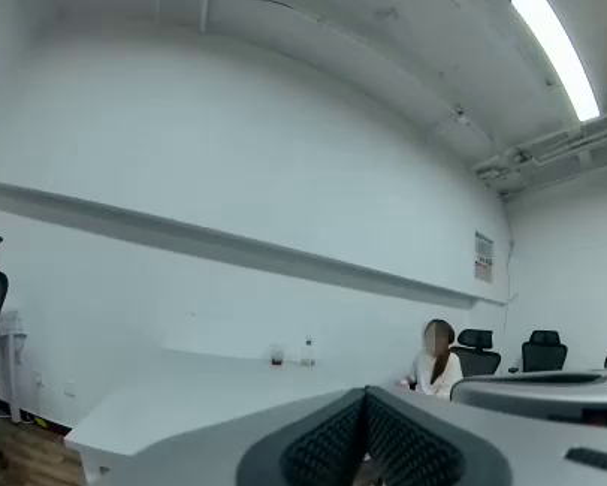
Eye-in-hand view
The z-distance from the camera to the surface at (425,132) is 2.2 meters.
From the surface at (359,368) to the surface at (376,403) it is 1.7 meters.
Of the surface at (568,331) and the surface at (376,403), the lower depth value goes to the surface at (376,403).
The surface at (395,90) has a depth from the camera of 1.9 meters.
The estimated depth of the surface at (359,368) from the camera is 1.5 meters.
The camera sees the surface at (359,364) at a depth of 1.5 meters.
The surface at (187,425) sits 0.5 meters from the camera.
